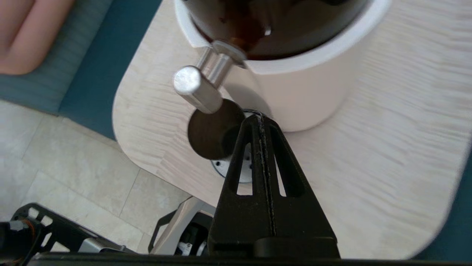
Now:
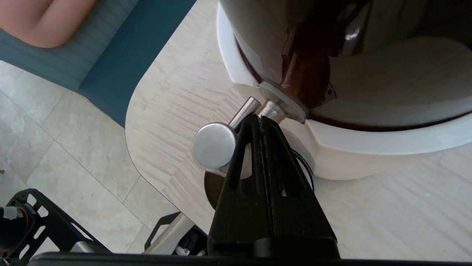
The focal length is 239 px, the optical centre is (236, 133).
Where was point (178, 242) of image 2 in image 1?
[179, 239]
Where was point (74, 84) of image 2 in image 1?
[53, 107]
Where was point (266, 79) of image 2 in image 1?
[216, 38]
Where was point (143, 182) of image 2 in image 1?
[136, 192]
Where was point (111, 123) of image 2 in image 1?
[94, 142]
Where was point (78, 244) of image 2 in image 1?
[86, 240]
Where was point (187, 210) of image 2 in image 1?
[180, 183]
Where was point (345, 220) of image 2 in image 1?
[310, 162]
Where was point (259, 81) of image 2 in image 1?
[211, 41]
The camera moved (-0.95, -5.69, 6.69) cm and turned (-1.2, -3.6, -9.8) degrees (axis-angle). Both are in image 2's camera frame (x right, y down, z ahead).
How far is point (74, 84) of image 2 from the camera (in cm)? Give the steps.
Match in image 1: (53, 107)
Lens distortion: small
Without the rotation = (53, 107) rotated by (1.2, 3.6, 9.8) degrees = (82, 75)
Shift in y = 75 - 84 = -9 px, too small to triangulate
Depth by eye ≈ 100.8 cm
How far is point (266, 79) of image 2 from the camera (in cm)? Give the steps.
Match in image 1: (216, 38)
Lens distortion: small
Without the rotation = (216, 38) rotated by (1.2, 3.6, 9.8) degrees = (248, 32)
Shift in y = 32 - 79 = -47 px
Pixels from centre = 32 - 133 = -101 px
Depth = (focal length · move down - pixels from centre · move ahead) / shift = (239 · (-5.69) - (-101) · 6.69) / (-47) = (-1359.91 - (-675.69)) / (-47) = -684.22 / (-47) = 14.6 cm
